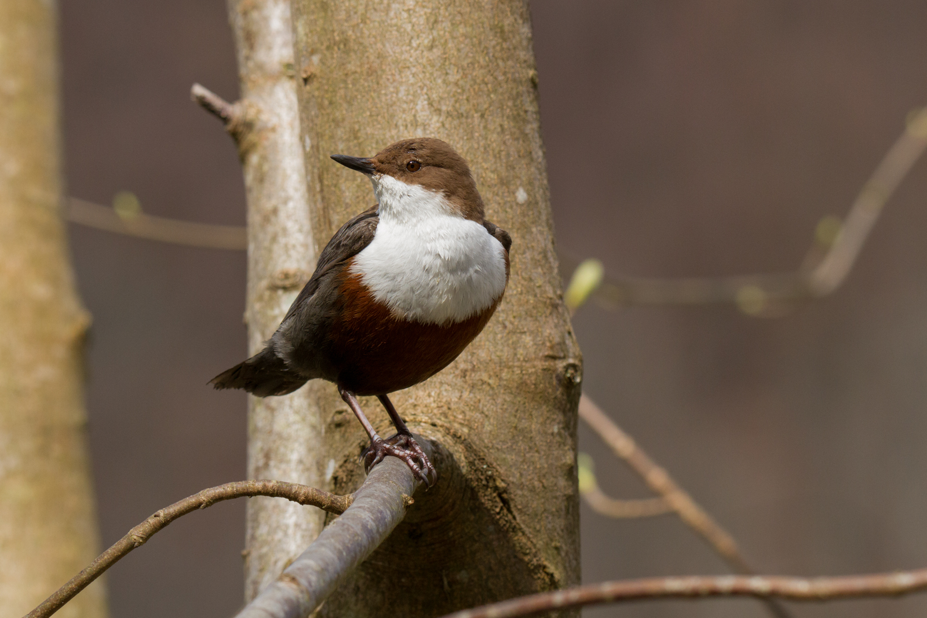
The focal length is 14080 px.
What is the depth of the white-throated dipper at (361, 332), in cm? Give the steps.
Endpoints: (425, 136), (284, 394)
True size ~ 13.6 cm
Apparent size = sqrt((425 - 284)**2 + (394 - 136)**2) = 294 px
Distance from the camera = focal length * true size / apparent size = 14080 * 13.6 / 294 = 651.3 cm
